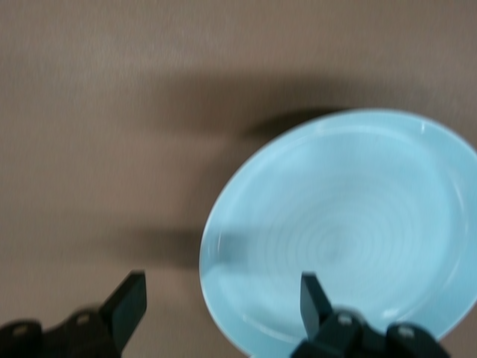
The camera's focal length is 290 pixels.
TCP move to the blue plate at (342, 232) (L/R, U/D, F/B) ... right by 77 mm, up by 27 mm, forward by 28 mm
